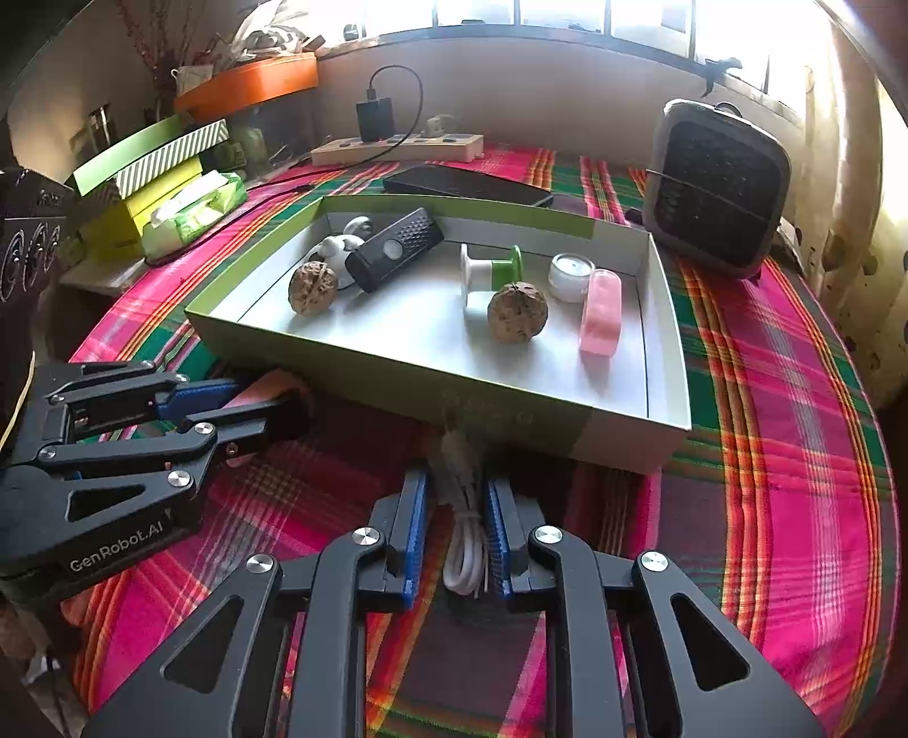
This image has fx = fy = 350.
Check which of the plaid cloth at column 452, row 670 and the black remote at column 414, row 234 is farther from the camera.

It's the black remote.

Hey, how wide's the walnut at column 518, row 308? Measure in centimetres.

Maybe 3 cm.

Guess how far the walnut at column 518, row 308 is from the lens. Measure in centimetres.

The walnut at column 518, row 308 sits about 15 cm away.

